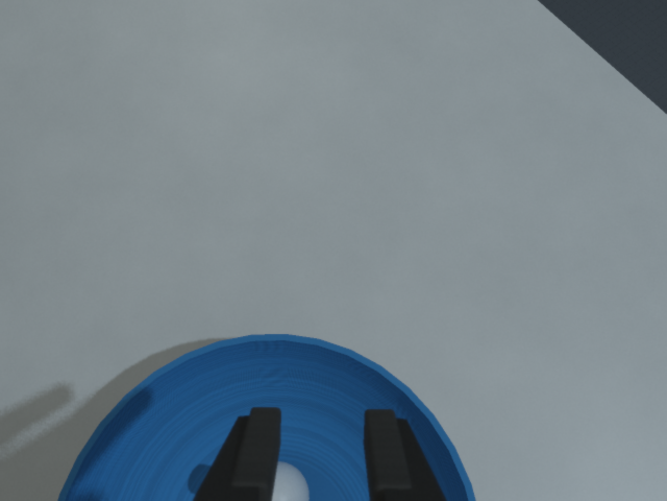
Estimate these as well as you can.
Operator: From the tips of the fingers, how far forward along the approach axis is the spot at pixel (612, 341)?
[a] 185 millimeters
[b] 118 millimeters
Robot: a
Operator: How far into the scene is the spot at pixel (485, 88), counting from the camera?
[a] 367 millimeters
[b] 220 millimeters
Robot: a
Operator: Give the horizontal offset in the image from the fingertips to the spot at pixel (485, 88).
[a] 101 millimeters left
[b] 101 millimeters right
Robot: b
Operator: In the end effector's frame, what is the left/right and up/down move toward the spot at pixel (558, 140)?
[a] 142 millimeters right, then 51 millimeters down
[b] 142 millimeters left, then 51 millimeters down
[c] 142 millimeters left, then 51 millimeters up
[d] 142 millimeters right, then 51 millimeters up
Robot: d
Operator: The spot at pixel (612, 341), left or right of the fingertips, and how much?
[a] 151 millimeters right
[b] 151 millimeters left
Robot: a
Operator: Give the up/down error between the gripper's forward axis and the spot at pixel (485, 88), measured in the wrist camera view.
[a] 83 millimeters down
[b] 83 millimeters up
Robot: b
